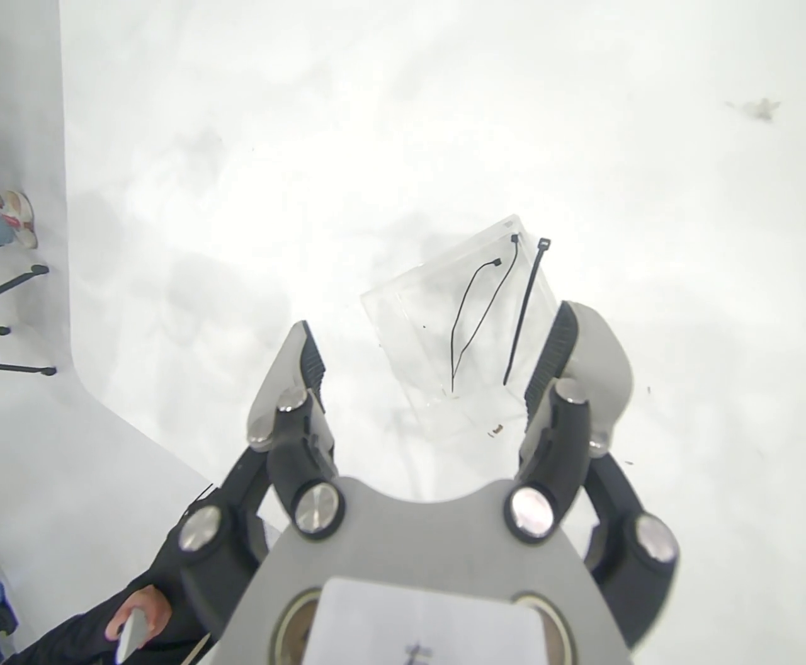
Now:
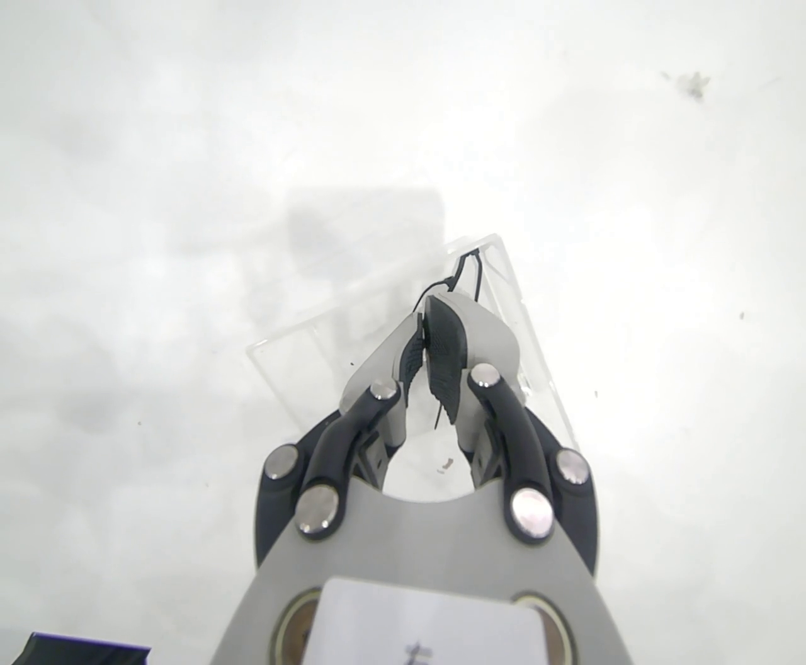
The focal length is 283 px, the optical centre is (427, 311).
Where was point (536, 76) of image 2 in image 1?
[603, 113]
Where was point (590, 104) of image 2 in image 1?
[654, 131]
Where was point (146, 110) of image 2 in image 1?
[336, 154]
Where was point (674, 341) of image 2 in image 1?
[748, 352]
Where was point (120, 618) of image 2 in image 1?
hidden
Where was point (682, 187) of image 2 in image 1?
[753, 200]
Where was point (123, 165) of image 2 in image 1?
[318, 186]
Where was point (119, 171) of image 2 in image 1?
[316, 189]
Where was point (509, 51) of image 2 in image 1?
[581, 98]
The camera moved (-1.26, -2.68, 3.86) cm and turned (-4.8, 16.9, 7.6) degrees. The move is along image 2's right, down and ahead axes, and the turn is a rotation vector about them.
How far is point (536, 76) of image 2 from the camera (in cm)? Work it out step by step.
Same point in image 1: (603, 113)
Lens distortion: small
With the camera's turn undone = (603, 113) rotated by (4.8, -16.9, -7.6) degrees = (484, 86)
Disparity in x = 484 - 536 = -52 px
Pixels from centre = 484 - 427 = 57 px
Depth = (focal length * move right - pixels from centre * move ahead) / disparity = (283 * (-1.26) - 57 * 3.86) / (-52) = (-356.58 - 220.02) / (-52) = -576.6 / (-52) = 11.1 cm
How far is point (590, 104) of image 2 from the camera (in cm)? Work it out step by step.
Same point in image 1: (654, 131)
Lens distortion: small
With the camera's turn undone = (654, 131) rotated by (4.8, -16.9, -7.6) degrees = (526, 107)
Disparity in x = 526 - 590 = -64 px
Pixels from centre = 526 - 427 = 99 px
Depth = (focal length * move right - pixels from centre * move ahead) / disparity = (283 * (-1.26) - 99 * 3.86) / (-64) = (-356.58 - 382.14) / (-64) = -738.72 / (-64) = 11.5 cm
